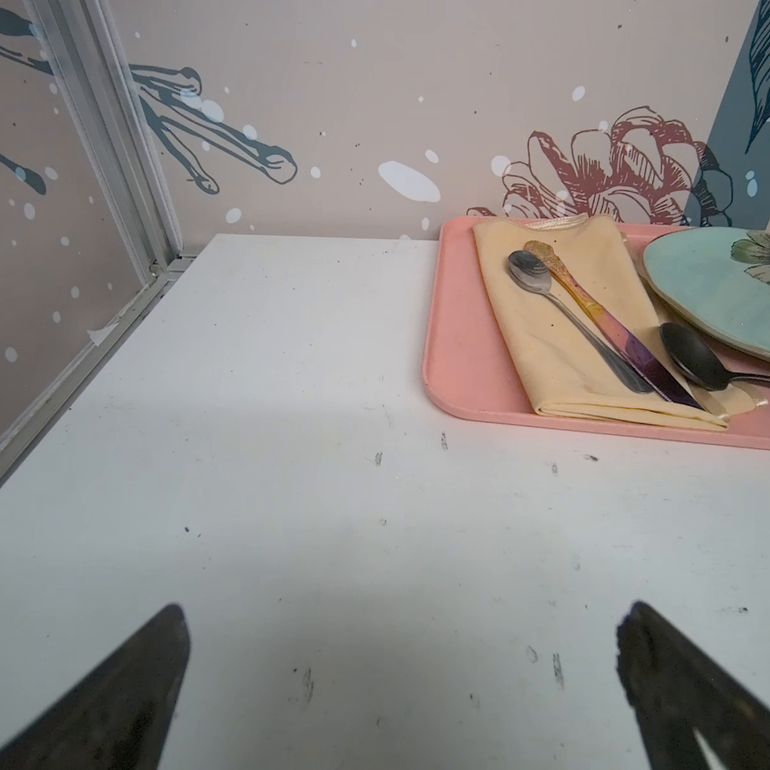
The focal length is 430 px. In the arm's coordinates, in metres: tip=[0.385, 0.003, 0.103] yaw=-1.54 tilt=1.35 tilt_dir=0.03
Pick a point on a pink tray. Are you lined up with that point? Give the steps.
Pink tray: at (475, 389)
Where the gripper would land if lowered straight down: (400, 745)
Gap right in the image: about 0.049 m
Gap up in the image: about 0.172 m
Image right, in the arm's axes = (cos(yaw), sin(yaw)) = (cos(-1.54), sin(-1.54)) = (0.031, -1.000)
Image up, in the arm's axes = (-sin(yaw), cos(yaw)) = (1.000, 0.031)
Move = gap right * image right + gap up * image up = 0.049 * (0.031, -1.000) + 0.172 * (1.000, 0.031) = (0.174, -0.044) m
Target = tip + move = (0.385, 0.003) + (0.174, -0.044) = (0.559, -0.041) m
Length of the move = sqrt(0.174^2 + (-0.044)^2) = 0.179 m
Lined up (within 0.02 m)? 0.179 >= 0.02, so no
